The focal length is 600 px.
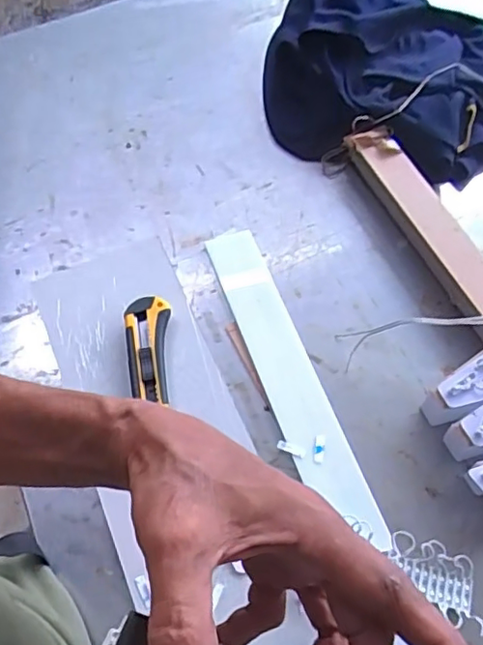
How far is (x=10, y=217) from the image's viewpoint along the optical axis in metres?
0.648

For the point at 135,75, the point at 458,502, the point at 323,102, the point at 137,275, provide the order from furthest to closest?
the point at 135,75 > the point at 323,102 > the point at 137,275 > the point at 458,502

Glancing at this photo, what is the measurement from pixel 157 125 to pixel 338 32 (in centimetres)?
22.5

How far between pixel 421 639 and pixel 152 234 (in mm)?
493

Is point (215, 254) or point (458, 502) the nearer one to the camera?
point (458, 502)

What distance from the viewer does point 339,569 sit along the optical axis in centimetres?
22.2

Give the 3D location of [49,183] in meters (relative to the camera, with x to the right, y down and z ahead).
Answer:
(-0.212, -0.152, 0.677)

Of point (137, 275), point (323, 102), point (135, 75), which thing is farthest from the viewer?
point (135, 75)

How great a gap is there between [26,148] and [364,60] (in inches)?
15.24

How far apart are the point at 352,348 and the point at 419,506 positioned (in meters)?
0.154

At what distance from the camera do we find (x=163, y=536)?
214 millimetres

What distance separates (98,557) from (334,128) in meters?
0.489

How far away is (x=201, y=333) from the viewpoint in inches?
22.75

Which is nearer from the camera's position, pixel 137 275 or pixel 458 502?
pixel 458 502

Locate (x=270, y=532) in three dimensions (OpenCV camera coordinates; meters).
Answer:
(0.011, 0.082, 0.225)

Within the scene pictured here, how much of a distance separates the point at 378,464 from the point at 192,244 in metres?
0.292

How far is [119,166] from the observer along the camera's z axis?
68.1cm

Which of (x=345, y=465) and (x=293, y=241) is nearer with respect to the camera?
(x=345, y=465)

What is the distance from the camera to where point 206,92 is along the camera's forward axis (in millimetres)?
735

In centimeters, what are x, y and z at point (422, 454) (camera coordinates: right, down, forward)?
(15.7, 11.5, 50.7)

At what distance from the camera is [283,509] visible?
8.99 inches

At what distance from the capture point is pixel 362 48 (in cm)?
67.5

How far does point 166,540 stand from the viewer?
21.3cm
